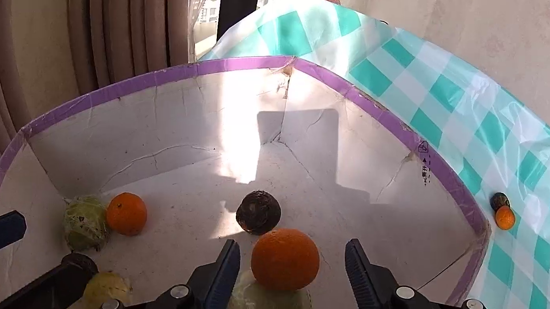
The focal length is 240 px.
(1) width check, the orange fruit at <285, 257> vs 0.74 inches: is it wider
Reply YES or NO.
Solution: YES
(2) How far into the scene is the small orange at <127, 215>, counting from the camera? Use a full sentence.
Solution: From the viewpoint of this photo, the small orange at <127, 215> is 7.0 inches away.
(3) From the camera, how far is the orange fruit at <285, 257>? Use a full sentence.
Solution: From the lens, the orange fruit at <285, 257> is about 5.4 inches away.
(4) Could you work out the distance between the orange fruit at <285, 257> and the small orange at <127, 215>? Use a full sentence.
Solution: The estimated distance from the small orange at <127, 215> to the orange fruit at <285, 257> is 5.9 inches.
